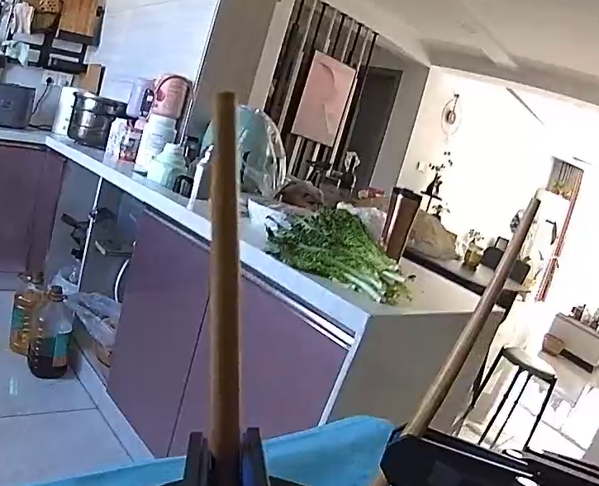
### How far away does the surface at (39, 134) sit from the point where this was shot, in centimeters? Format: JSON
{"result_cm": 210.4}

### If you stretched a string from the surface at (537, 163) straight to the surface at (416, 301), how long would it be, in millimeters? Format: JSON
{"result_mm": 5773}

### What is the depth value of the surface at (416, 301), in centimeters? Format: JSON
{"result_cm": 101.9}

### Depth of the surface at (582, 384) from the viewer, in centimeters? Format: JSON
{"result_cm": 403.6}

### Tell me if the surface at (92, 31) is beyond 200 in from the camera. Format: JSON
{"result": false}

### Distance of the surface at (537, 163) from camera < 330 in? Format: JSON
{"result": true}

